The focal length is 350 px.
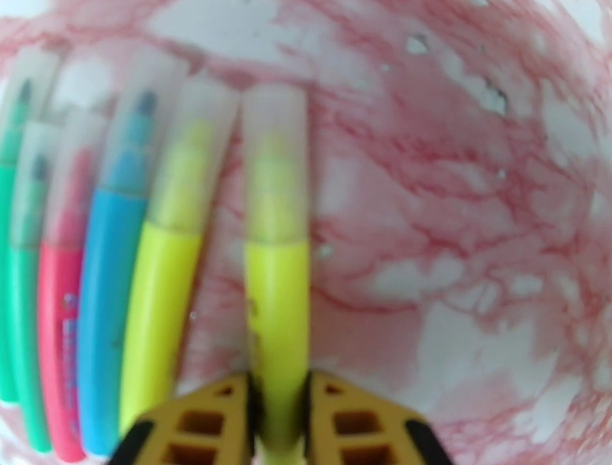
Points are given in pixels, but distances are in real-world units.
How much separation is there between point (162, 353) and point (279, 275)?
38 mm

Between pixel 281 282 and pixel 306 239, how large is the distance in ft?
0.039

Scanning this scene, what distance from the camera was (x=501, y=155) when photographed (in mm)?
90

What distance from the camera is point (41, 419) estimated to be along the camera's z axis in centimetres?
8.0

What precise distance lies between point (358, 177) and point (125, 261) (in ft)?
0.206

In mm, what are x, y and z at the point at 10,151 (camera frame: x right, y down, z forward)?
(-88, -24, 69)

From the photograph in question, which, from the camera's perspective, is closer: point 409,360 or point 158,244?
point 158,244

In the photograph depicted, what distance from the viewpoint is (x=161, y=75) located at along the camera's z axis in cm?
7.8

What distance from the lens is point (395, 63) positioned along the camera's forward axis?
8.3 cm

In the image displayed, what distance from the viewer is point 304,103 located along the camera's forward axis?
8.3 centimetres

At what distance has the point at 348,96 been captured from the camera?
0.275ft

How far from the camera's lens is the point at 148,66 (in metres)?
0.077

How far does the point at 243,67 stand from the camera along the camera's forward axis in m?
0.080

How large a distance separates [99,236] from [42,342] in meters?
0.044

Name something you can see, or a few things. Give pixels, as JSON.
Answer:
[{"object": "frosted clear cap", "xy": [275, 163]}]

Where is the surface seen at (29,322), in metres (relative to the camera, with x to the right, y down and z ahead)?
(-0.084, 0.029, 0.075)
